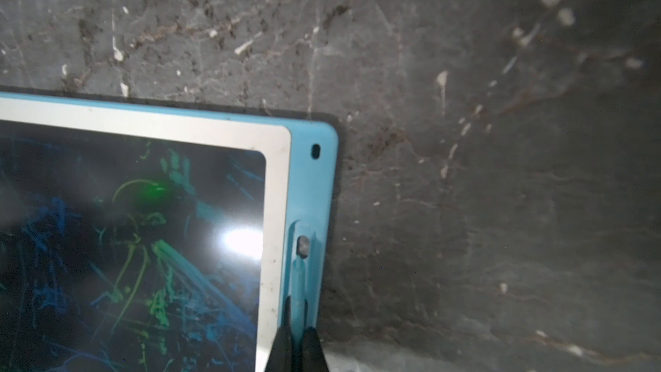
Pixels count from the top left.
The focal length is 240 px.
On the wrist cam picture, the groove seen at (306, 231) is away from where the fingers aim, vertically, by 4 centimetres up.
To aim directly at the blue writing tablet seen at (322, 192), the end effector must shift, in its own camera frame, up.
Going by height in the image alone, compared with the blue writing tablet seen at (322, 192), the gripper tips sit lower.
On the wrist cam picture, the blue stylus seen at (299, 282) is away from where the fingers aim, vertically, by 2 centimetres up.
